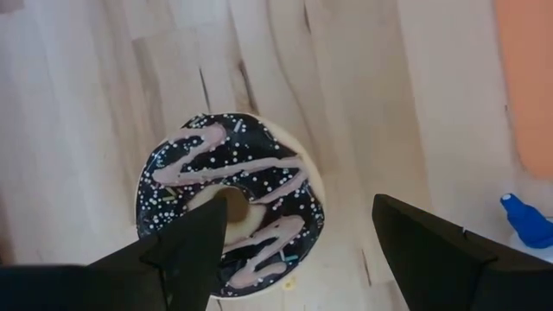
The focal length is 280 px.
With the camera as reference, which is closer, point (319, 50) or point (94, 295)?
point (94, 295)

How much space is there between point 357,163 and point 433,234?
69mm

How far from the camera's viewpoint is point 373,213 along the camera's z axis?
0.11m

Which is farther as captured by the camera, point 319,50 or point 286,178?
point 319,50

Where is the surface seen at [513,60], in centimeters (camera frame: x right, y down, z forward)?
(11.5, -4.8, 13.6)

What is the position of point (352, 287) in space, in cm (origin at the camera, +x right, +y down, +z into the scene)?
(3.9, 6.7, 14.4)

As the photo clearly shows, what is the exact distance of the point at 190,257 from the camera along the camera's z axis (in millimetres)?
71

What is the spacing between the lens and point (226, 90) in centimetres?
13.7

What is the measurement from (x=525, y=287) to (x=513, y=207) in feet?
0.31

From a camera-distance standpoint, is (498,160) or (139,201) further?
(498,160)

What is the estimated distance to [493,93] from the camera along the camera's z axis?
5.38 inches

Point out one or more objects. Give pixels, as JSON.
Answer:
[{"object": "chocolate-iced doughnut", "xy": [232, 198]}]

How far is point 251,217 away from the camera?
113 mm

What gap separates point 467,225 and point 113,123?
18.5 centimetres

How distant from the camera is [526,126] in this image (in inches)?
5.43

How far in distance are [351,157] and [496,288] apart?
8.9 cm

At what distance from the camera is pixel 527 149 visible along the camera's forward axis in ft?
0.46

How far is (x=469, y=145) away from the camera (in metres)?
0.14
